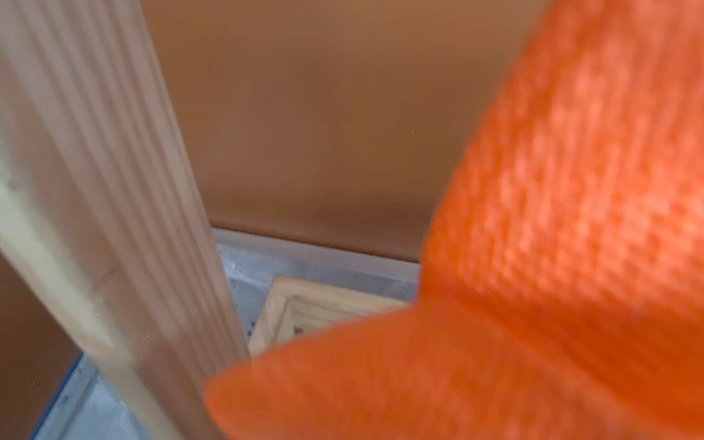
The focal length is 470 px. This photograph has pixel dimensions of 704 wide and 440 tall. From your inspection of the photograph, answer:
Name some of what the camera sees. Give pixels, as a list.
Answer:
- blurred strap [686, 174]

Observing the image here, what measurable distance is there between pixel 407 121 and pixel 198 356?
215 mm

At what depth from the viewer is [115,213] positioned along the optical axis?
97mm

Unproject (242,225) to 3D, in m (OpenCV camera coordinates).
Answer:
(-0.104, 0.005, 0.434)

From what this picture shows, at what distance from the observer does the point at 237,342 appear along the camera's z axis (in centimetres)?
17.6

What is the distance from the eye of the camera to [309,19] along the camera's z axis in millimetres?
277

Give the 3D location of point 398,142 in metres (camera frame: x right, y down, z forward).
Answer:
(0.031, -0.051, 0.329)

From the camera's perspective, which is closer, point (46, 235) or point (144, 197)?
point (46, 235)

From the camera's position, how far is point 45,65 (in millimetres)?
74

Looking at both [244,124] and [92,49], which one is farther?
[244,124]

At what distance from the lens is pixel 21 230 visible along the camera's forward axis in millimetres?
79

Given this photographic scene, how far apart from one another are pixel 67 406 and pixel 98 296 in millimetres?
327

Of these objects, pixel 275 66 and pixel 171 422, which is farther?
pixel 275 66

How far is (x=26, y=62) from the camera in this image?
0.070 metres

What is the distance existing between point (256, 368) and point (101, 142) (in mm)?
52

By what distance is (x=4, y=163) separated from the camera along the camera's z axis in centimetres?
7.0

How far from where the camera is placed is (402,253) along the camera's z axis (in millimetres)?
416

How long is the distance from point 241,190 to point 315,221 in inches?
2.69
